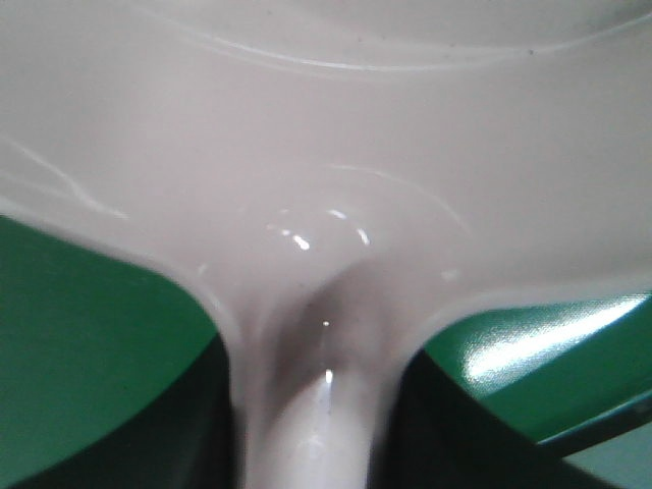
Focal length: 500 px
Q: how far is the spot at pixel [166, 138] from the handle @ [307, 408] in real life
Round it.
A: 7 cm
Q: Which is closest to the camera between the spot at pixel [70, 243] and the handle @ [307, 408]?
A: The handle @ [307, 408]
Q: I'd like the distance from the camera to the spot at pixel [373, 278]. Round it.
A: 11 cm
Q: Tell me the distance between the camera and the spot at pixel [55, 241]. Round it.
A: 17 cm
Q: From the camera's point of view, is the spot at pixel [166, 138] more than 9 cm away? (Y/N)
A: Y
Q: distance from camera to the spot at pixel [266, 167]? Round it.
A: 12 cm
